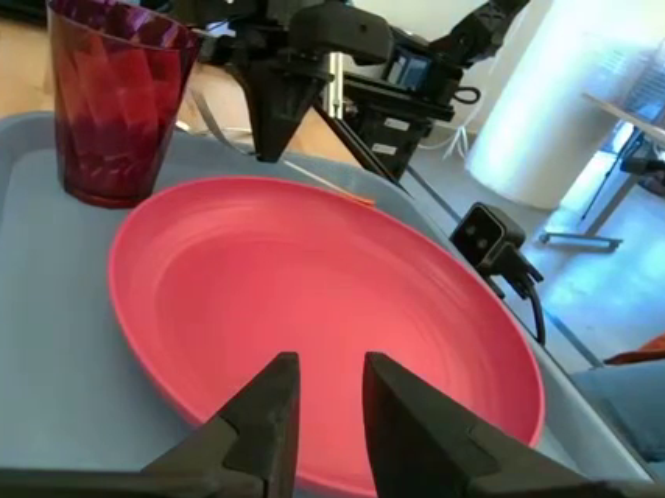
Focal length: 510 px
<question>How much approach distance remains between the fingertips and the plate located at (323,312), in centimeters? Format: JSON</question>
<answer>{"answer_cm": 20.5}</answer>
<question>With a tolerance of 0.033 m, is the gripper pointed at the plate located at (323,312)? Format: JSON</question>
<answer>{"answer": false}</answer>
